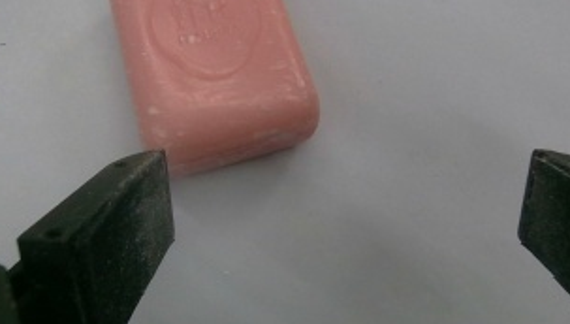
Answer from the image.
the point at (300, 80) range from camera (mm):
115
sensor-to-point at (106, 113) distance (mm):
139
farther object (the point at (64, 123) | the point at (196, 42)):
point at (64, 123)
